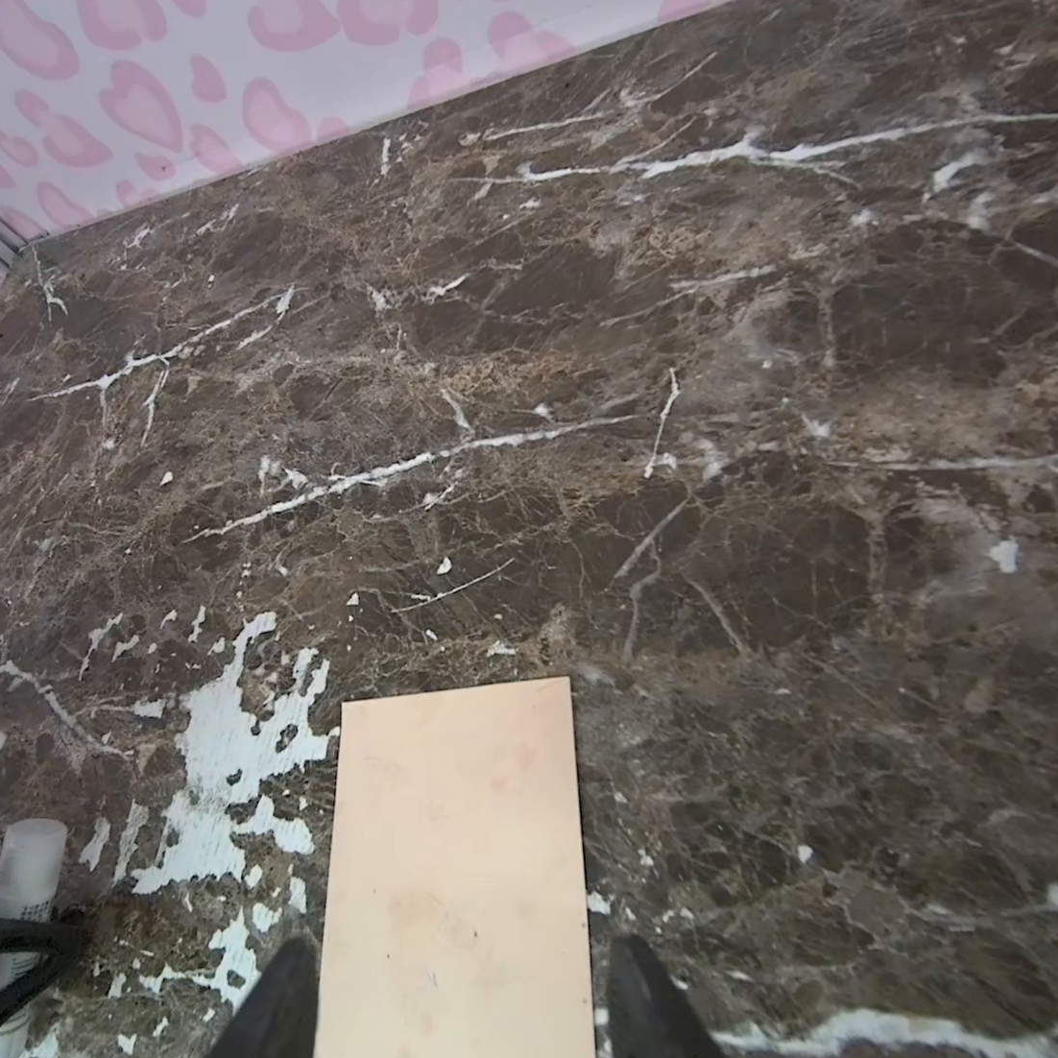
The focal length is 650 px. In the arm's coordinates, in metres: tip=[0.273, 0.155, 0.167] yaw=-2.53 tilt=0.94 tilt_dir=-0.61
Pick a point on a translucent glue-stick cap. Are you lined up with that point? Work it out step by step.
Translucent glue-stick cap: pixel (36, 836)
Where the gripper would land if lowered vertically: (645, 870)
Gap right in the picture ≈ -0.273 m
Gap up in the picture ≈ 0.013 m
Picture right, in the arm's axes = (cos(yaw), sin(yaw)) = (cos(-2.53), sin(-2.53)) = (-0.819, -0.574)
Picture up, in the arm's axes = (-sin(yaw), cos(yaw)) = (0.574, -0.819)
Move = gap right × picture right + gap up × picture up = -0.273 × (-0.819, -0.574) + 0.013 × (0.574, -0.819) = (0.231, 0.146) m
Target = tip + move = (0.273, 0.155) + (0.231, 0.146) = (0.504, 0.301) m
Distance to move = √(0.231² + 0.146²) = 0.273 m
Lined up (within 0.02 m)? 0.273 ≥ 0.02, so no
